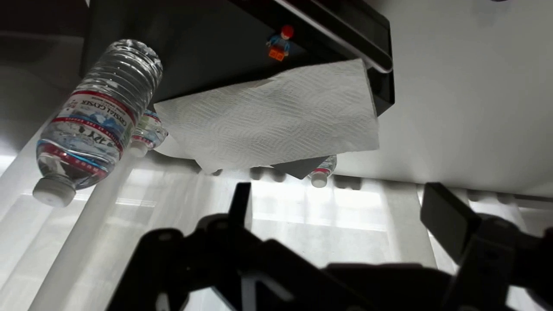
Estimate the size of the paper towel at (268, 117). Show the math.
True span ~ 28.0 cm
Edges: (169, 132), (373, 103)
Span in pixels = sqrt((373 - 169)**2 + (132 - 103)**2) = 206 px
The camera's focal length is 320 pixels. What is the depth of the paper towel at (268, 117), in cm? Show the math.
Depth = focal length * true span / span in pixels = 320 * 28.0 / 206 = 43.5 cm
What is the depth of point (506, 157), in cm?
73.4
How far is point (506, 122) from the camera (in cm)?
65.8
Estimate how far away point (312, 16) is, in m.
0.317
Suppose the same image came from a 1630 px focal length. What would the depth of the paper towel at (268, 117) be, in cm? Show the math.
Depth = focal length * true span / span in pixels = 1630 * 28.0 / 206 = 221.6 cm
